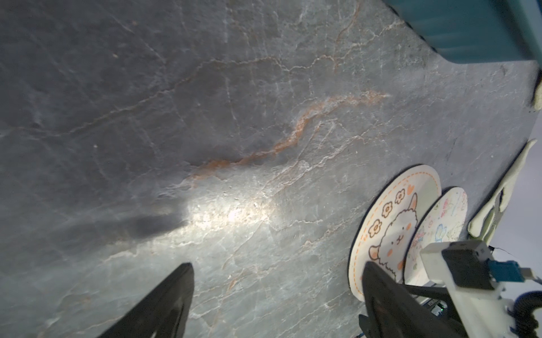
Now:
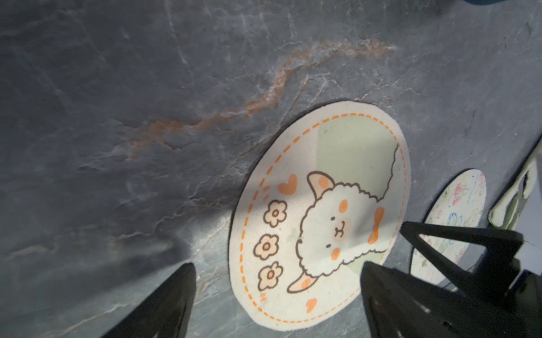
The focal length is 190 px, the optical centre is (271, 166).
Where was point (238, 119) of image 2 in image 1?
[268, 156]
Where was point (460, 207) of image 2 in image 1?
[446, 219]
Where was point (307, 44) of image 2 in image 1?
[321, 99]
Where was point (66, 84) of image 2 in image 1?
[157, 138]
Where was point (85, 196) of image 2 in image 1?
[160, 215]
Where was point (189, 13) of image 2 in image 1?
[241, 85]
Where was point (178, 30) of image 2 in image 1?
[232, 97]
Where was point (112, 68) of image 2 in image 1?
[187, 126]
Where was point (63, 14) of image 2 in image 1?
[161, 93]
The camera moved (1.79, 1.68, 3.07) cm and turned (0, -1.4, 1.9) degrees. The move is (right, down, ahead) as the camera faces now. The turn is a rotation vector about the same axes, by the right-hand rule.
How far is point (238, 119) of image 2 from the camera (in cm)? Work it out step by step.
In image 1: (268, 156)
Lens distortion: small
Without the rotation = (268, 156) rotated by (0, 1.4, -1.9) degrees = (272, 156)
Shift in y = 156 − 119 = 37 px
Pixels from centre = 156 − 166 = -10 px
Depth = (focal length × move down − pixels from centre × move ahead) ÷ shift = (190 × 1.68 − (-10) × 3.07) ÷ 37 = (319.2 − (-30.7)) ÷ 37 = 349.9 ÷ 37 = 9.5 cm
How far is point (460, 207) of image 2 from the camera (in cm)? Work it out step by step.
In image 1: (446, 219)
Lens distortion: small
Without the rotation = (446, 219) rotated by (0, 1.4, -1.9) degrees = (456, 214)
Shift in y = 214 − 207 = 7 px, too small to triangulate
Depth ≈ 25.2 cm
